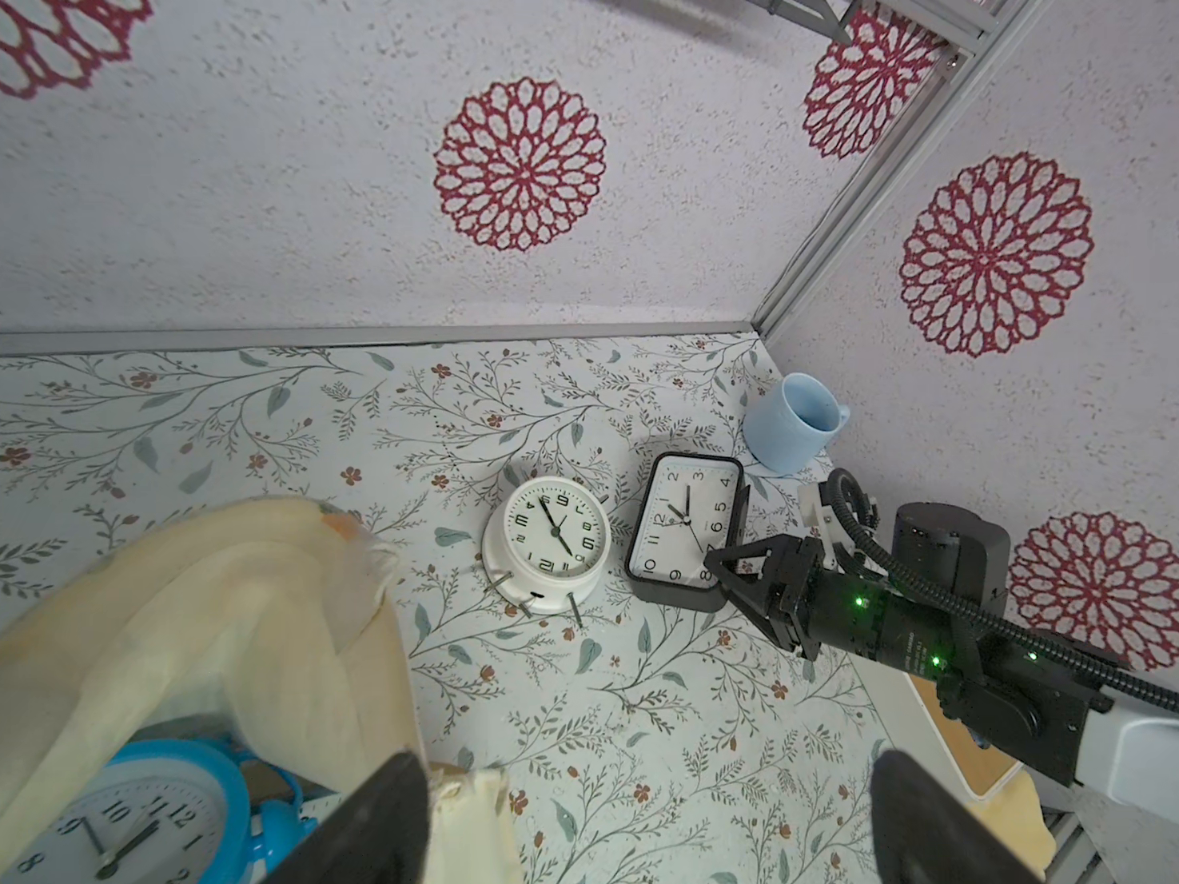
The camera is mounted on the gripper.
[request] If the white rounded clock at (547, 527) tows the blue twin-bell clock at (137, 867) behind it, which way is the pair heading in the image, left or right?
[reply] right
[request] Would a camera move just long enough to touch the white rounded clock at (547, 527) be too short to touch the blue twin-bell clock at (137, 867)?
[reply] no
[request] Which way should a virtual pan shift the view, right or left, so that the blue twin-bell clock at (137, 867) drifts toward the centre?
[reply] left
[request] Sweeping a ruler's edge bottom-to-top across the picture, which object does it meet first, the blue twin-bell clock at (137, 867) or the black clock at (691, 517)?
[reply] the blue twin-bell clock
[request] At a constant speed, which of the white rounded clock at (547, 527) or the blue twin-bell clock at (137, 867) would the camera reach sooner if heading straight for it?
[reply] the blue twin-bell clock
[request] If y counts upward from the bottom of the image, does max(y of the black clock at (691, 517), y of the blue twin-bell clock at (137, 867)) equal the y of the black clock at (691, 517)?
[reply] yes
